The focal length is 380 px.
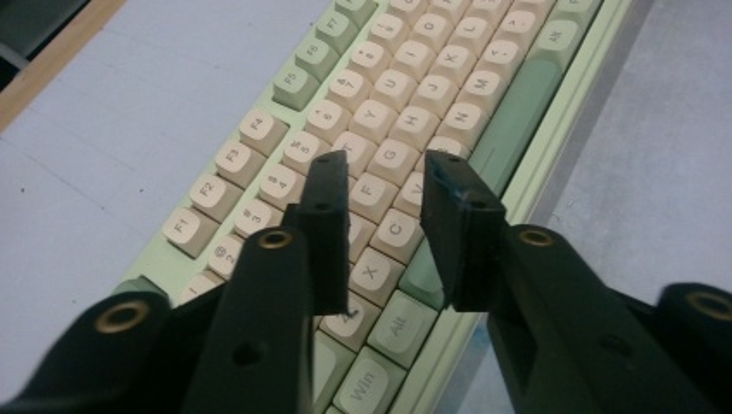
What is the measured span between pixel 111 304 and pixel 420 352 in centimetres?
10.1

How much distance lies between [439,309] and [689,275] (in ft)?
0.313

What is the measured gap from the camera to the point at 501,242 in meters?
0.082

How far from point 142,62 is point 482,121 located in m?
0.268

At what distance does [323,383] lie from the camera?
0.129 meters

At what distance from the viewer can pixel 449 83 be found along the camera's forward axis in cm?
16.7

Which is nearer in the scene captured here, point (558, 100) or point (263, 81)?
point (558, 100)

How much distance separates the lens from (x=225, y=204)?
0.550 ft

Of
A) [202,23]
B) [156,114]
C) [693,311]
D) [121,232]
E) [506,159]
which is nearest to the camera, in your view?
[693,311]

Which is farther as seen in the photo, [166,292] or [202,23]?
[202,23]

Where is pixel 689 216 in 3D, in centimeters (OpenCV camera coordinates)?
(12.8, 0.4, 14.8)

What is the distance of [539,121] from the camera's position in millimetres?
161

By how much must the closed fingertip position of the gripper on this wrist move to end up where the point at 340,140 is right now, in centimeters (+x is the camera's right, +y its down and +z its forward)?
(-1.6, -2.5, 5.9)

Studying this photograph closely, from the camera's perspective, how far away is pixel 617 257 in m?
0.148

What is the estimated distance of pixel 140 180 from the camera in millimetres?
235

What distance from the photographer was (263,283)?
0.065m

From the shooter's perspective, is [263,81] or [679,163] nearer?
[679,163]

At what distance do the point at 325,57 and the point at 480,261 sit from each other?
14.0cm

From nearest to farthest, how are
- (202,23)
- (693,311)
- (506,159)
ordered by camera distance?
(693,311) → (506,159) → (202,23)

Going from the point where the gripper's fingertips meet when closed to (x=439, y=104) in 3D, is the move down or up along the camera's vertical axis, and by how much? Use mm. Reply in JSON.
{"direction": "up", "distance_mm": 41}

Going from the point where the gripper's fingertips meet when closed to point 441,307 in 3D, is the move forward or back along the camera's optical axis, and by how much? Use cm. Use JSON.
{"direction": "forward", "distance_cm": 2.9}

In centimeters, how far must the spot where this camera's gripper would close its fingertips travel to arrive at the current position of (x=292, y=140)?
7.7

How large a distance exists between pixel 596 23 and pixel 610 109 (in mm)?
40

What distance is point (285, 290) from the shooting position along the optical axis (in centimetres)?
6.4

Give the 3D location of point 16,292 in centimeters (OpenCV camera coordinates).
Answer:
(-21.0, 5.1, 22.3)

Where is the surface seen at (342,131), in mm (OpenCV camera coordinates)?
(-11, -35, 173)

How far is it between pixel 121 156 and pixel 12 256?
9.0 cm
